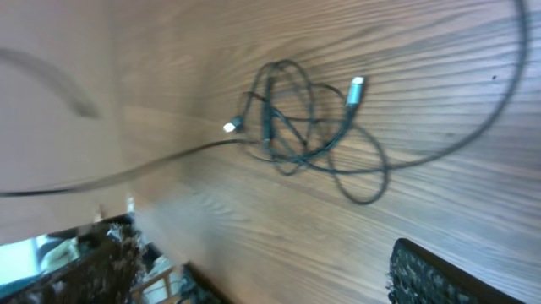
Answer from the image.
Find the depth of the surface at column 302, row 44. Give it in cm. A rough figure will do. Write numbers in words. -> thirty-four centimetres
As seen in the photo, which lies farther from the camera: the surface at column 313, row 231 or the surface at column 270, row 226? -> the surface at column 270, row 226
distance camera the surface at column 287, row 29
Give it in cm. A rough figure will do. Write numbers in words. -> thirty-six centimetres
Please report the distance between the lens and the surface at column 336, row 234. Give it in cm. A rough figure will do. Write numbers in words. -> thirty-four centimetres
